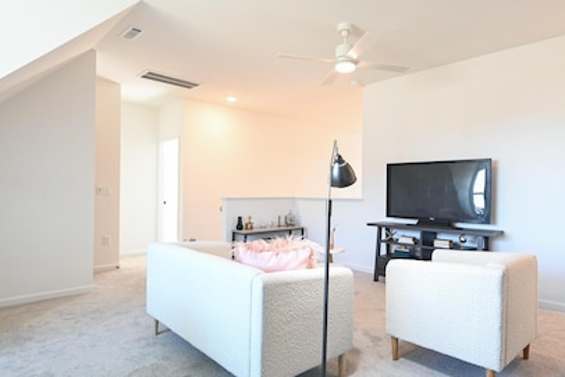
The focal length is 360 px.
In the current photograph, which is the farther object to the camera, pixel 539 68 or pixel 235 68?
pixel 235 68

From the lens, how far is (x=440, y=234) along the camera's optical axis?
4.12 metres

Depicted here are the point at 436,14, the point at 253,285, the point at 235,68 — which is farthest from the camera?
the point at 235,68

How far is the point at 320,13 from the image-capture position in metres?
3.08

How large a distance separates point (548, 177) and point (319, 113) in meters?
4.27

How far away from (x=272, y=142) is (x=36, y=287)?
452cm

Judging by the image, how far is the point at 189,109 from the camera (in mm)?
6027

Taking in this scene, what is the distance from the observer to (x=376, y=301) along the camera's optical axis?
12.0ft

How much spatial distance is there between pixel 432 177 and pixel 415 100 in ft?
3.46

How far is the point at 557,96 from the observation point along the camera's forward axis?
341 centimetres

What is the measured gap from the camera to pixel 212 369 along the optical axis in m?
2.24

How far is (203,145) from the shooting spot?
6174 mm

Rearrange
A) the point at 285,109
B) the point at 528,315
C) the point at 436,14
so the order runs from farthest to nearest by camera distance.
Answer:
the point at 285,109 > the point at 436,14 > the point at 528,315

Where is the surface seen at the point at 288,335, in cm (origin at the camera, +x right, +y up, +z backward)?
(4, -74, -180)

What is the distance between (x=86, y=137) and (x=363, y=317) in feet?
11.0

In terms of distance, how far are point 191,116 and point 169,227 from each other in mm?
2007

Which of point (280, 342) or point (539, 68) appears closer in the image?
point (280, 342)

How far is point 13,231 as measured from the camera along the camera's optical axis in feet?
11.8

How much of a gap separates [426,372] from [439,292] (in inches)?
21.4

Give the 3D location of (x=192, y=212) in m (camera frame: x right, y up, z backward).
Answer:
(-1.44, -0.39, -6.02)

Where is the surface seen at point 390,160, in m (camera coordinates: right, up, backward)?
(1.47, 0.38, -4.82)

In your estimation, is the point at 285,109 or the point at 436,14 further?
the point at 285,109

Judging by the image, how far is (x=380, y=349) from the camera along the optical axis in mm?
2493
